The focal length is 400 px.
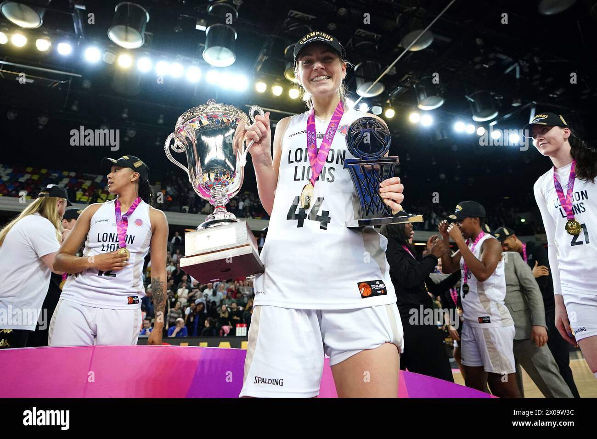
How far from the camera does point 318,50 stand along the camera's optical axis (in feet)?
4.55

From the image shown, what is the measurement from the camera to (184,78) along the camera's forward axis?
337 inches

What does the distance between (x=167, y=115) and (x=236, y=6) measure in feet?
18.8

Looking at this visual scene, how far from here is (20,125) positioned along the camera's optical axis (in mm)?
12312

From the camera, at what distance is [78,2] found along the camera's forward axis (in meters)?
6.75

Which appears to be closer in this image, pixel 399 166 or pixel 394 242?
pixel 394 242

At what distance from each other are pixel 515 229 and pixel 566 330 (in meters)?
17.4

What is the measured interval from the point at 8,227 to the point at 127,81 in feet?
21.9

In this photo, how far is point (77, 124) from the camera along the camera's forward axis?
39.9 ft

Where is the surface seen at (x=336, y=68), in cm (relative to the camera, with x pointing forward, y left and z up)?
(141, -13, 54)

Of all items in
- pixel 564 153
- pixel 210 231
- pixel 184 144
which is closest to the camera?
pixel 210 231

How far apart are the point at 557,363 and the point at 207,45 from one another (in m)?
6.49

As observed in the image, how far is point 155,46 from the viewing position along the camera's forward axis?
7664 mm

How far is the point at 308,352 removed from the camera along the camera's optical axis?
112 centimetres

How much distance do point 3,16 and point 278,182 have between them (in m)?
8.85

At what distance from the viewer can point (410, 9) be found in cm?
664

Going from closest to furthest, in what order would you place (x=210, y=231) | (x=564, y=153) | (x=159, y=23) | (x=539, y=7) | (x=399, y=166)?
(x=210, y=231) < (x=564, y=153) < (x=539, y=7) < (x=159, y=23) < (x=399, y=166)

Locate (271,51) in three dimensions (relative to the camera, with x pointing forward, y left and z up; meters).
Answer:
(8.23, 0.57, 3.49)

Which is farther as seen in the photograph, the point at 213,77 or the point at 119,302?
the point at 213,77

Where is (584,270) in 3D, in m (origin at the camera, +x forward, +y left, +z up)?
(2.03, -1.47, -0.26)

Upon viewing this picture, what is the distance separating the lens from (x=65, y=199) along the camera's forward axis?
3.23 metres

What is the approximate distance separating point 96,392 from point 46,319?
6.87 feet

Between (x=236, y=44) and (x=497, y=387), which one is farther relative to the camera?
(x=236, y=44)
